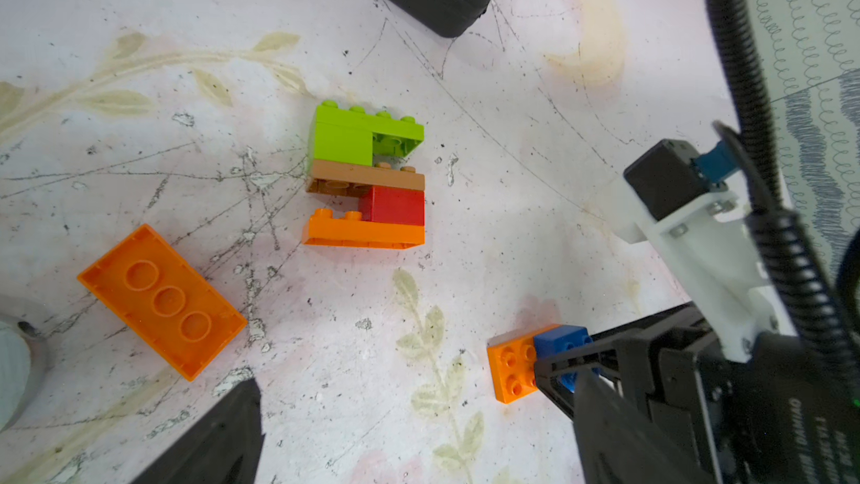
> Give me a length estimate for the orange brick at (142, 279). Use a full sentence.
The actual length of the orange brick at (142, 279) is close to 6.4 cm.
